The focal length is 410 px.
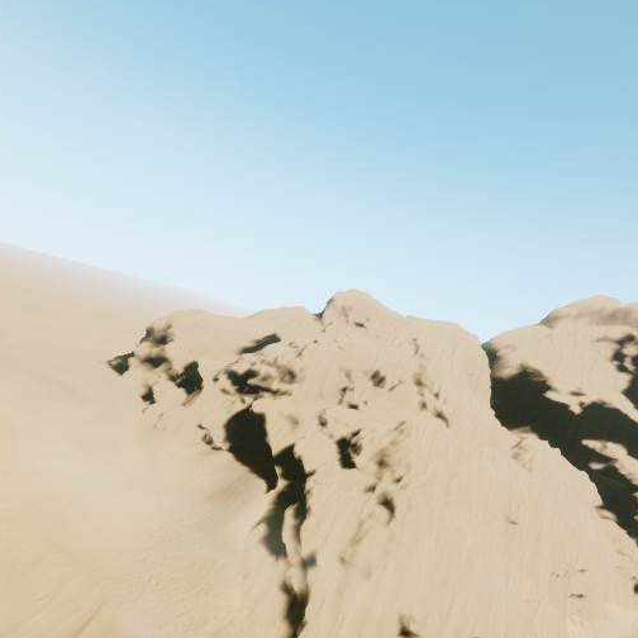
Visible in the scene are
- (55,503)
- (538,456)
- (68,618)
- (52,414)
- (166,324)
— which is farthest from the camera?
(166,324)

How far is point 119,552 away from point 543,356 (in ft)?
221

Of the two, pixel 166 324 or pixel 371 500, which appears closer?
pixel 371 500

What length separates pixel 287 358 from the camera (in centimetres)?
5484

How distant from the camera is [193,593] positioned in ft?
81.0

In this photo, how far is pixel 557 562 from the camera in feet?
138

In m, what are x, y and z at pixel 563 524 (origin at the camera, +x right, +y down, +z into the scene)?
(27.00, 22.98, 44.82)

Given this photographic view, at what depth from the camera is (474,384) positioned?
67.0m

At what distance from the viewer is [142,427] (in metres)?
48.7

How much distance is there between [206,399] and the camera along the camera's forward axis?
55514 mm

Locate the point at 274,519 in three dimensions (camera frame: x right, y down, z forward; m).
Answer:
(-3.85, 17.21, 33.06)

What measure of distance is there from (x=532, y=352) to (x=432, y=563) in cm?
5339

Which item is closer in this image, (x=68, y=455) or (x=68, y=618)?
(x=68, y=618)

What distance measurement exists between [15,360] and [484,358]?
244 feet

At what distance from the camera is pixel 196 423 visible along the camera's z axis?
51.2 meters

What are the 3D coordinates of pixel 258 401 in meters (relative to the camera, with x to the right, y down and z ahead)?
(-7.84, 10.96, 51.34)

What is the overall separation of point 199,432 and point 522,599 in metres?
37.9

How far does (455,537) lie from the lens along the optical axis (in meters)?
27.5

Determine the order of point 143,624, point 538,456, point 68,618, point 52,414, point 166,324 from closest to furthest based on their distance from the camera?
point 68,618, point 143,624, point 52,414, point 538,456, point 166,324

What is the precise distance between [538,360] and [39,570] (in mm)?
71115

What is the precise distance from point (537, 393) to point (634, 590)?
28.0 metres

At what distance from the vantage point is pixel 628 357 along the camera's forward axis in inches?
2653

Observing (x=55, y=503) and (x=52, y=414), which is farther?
(x=52, y=414)
